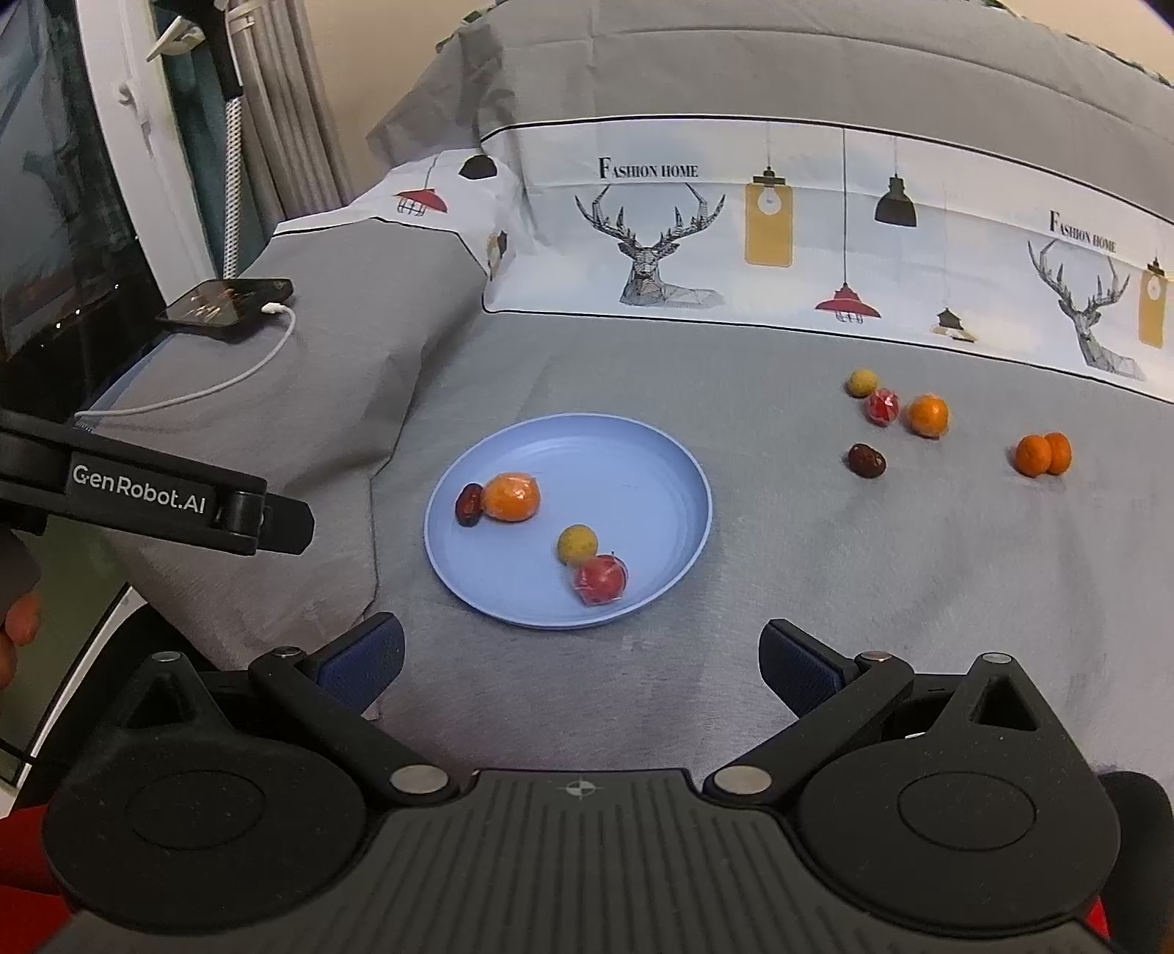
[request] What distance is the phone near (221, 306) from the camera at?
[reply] approximately 0.370 m
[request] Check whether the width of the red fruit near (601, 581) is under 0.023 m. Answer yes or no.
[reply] no
